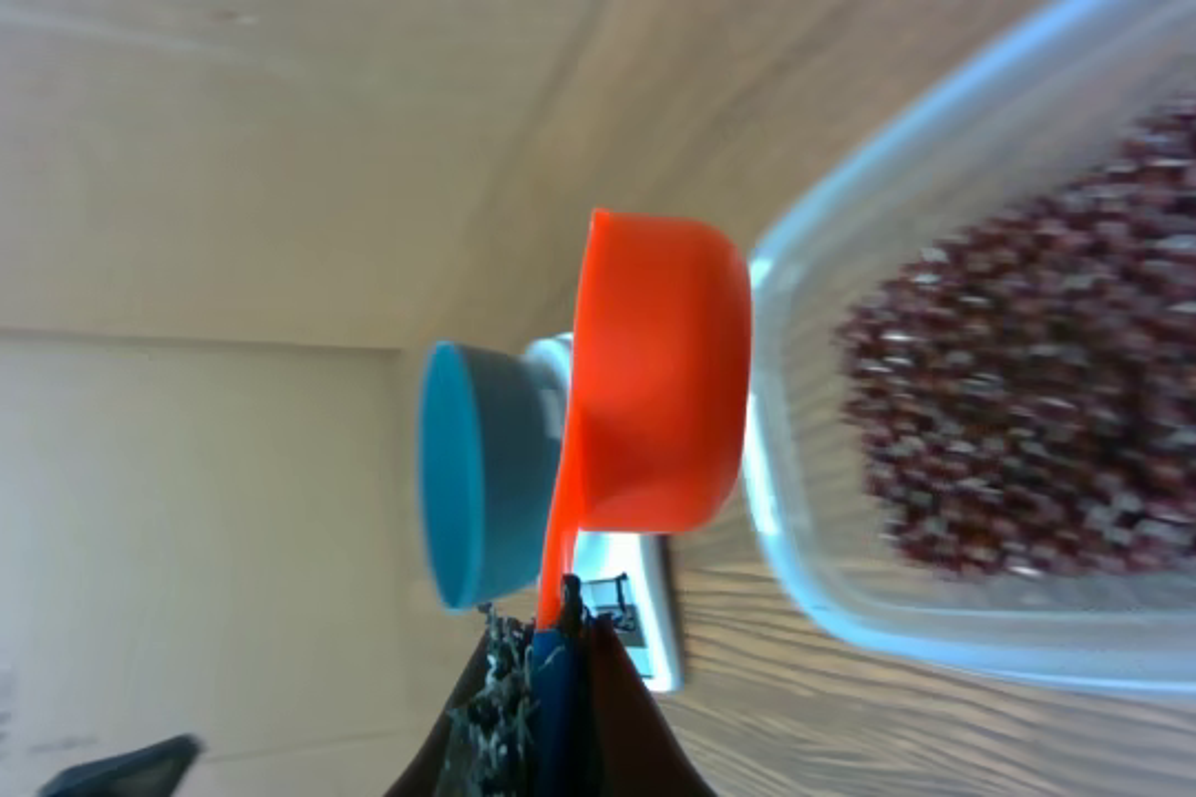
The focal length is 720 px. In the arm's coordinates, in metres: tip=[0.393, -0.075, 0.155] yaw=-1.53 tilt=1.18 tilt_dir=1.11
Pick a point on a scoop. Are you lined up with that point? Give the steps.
Scoop: at (654, 423)
Spot straight below the gripper: (1161, 568)
Gap right in the picture ≈ -0.013 m
Gap up in the picture ≈ 0.031 m
Picture right, in the arm's axes = (cos(yaw), sin(yaw)) = (cos(-1.53), sin(-1.53)) = (0.041, -0.999)
Picture up, in the arm's axes = (-sin(yaw), cos(yaw)) = (0.999, 0.041)
Move = gap right × picture right + gap up × picture up = -0.013 × (0.041, -0.999) + 0.031 × (0.999, 0.041) = (0.030, 0.014) m
New position = tip + move = (0.393, -0.075) + (0.030, 0.014) = (0.423, -0.061) m
Distance to move = √(0.030² + 0.014²) = 0.033 m
Lined up (within 0.02 m)? 0.033 ≥ 0.02, so no
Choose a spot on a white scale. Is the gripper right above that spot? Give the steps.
White scale: at (619, 565)
Spot straight below the gripper: (1161, 568)
Gap right in the picture ≈ -0.273 m
Gap up in the picture ≈ -0.052 m
Picture right, in the arm's axes = (cos(yaw), sin(yaw)) = (cos(-1.53), sin(-1.53)) = (0.041, -0.999)
Picture up, in the arm's axes = (-sin(yaw), cos(yaw)) = (0.999, 0.041)
Move = gap right × picture right + gap up × picture up = -0.273 × (0.041, -0.999) + (-0.052) × (0.999, 0.041) = (-0.063, 0.271) m
New position = tip + move = (0.393, -0.075) + (-0.063, 0.271) = (0.330, 0.196) m
Distance to move = √((-0.063)² + 0.271²) = 0.278 m
Lined up (within 0.02 m)? 0.278 ≥ 0.02, so no
